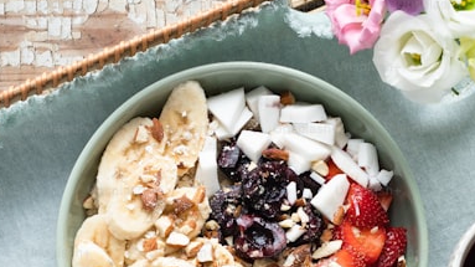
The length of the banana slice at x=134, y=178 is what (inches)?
2.5 in
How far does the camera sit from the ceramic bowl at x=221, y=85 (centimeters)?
76.5 cm
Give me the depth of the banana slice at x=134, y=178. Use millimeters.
747 mm
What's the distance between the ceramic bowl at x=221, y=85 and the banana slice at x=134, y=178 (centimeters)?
6.9 cm
